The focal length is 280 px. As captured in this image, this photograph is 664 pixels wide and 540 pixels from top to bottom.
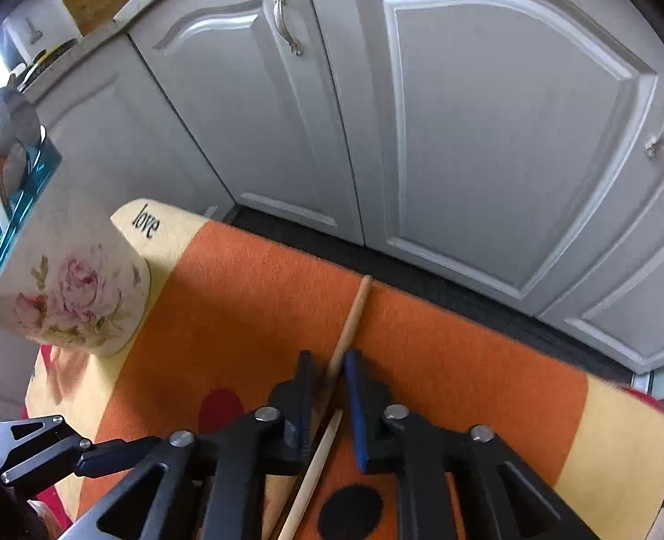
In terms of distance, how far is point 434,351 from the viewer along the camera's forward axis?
118 mm

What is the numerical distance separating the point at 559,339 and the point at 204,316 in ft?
2.44

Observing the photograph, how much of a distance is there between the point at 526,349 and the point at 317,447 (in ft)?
0.36

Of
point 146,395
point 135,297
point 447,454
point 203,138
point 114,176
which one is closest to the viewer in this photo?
point 447,454

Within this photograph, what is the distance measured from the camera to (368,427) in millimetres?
73

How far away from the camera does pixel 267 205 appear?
74.6 centimetres

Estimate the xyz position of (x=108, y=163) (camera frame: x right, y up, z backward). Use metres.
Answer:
(-0.492, 0.248, -0.437)

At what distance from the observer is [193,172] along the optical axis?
26.44 inches

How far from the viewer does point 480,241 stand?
44.3 centimetres

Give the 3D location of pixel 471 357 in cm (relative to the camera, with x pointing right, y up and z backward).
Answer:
(6.5, -3.9, -11.2)

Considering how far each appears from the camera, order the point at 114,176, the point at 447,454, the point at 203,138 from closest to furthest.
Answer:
the point at 447,454 < the point at 114,176 < the point at 203,138

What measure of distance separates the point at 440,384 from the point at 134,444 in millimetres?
160

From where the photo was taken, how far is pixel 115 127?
413 millimetres

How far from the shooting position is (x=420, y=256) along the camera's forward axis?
0.58 m

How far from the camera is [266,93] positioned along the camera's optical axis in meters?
0.39

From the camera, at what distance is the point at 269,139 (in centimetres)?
49.7

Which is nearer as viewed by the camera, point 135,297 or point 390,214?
point 135,297

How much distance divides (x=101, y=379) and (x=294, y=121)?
0.45 m

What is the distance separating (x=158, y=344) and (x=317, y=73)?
372 mm

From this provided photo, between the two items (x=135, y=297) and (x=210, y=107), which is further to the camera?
(x=210, y=107)

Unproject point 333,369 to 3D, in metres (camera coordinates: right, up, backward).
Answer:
(0.001, -0.045, -0.121)

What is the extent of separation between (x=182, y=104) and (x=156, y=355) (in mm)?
613

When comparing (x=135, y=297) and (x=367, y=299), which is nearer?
(x=367, y=299)
